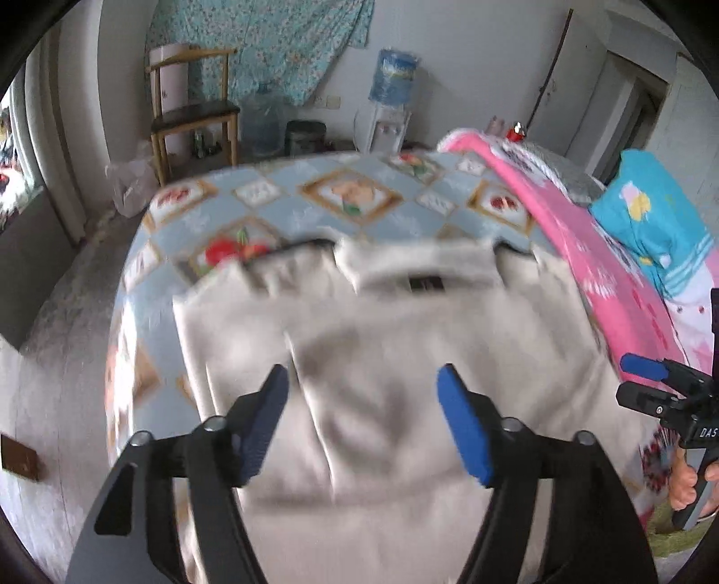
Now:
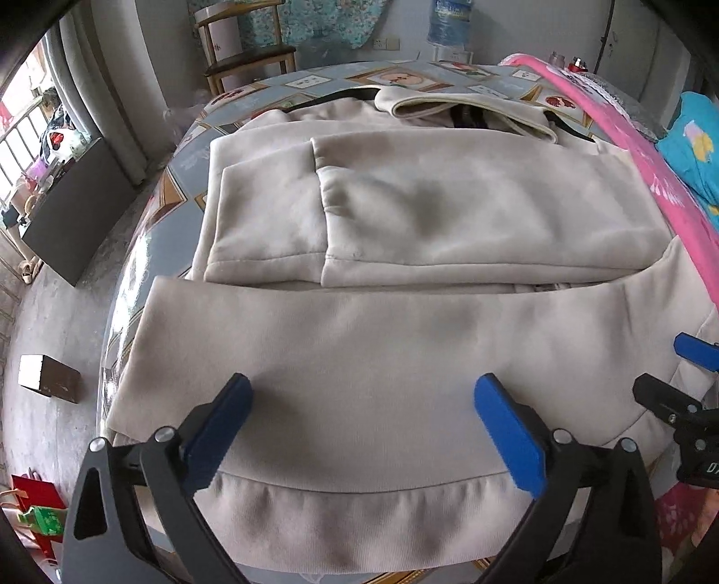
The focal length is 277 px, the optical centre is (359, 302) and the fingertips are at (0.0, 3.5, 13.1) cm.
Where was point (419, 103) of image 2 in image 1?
[381, 277]
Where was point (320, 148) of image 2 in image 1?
[299, 356]
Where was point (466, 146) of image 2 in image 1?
[423, 321]
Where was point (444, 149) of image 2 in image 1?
[404, 330]
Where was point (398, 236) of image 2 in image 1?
[377, 454]
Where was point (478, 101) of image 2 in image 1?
[434, 264]
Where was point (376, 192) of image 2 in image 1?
[356, 415]
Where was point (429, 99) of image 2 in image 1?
[391, 269]
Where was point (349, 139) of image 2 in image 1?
[324, 341]
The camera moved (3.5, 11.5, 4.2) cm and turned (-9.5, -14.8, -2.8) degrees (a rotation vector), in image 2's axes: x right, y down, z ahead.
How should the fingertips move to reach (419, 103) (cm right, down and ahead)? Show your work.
In image 1: (381, 277)
Lens distortion: too large to triangulate
Depth by eye ≈ 20.8 cm
Right of the camera ≈ 5.7 cm
Down from the camera ≈ -18.7 cm
From the fingertips = (right, down, depth) − fingertips = (5.7, -18.7, 20.8) − (0.0, 3.5, 13.1) = (5.7, -22.2, 7.7) cm
Between the fingers? no
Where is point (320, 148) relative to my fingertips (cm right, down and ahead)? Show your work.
In image 1: (299, 356)
Lens distortion: too large to triangulate
Depth by eye ≈ 17.3 cm
Right of the camera ≈ -2.7 cm
Down from the camera ≈ -10.9 cm
From the fingertips = (right, down, depth) − fingertips = (-2.7, -10.9, 17.3) − (0.0, 3.5, 13.1) = (-2.7, -14.4, 4.2) cm
Between the fingers? no
